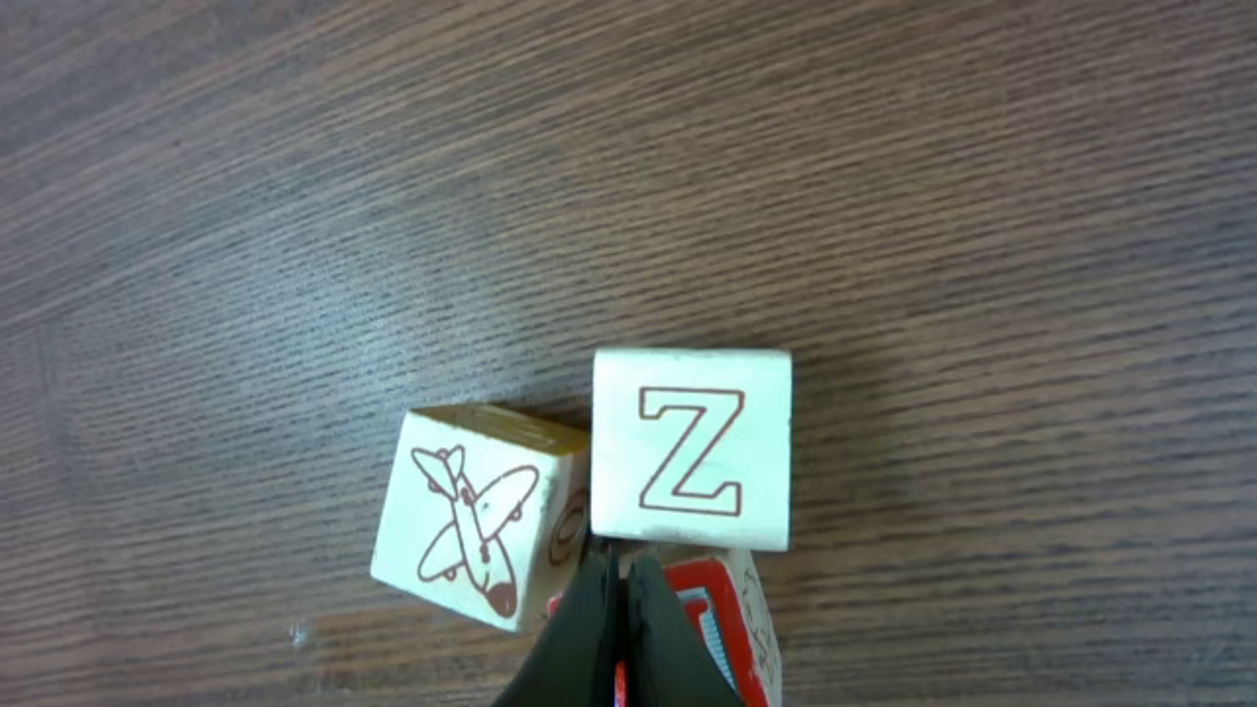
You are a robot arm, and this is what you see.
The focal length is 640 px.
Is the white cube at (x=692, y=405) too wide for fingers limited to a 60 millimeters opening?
nope
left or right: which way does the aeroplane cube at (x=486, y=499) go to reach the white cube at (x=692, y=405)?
right
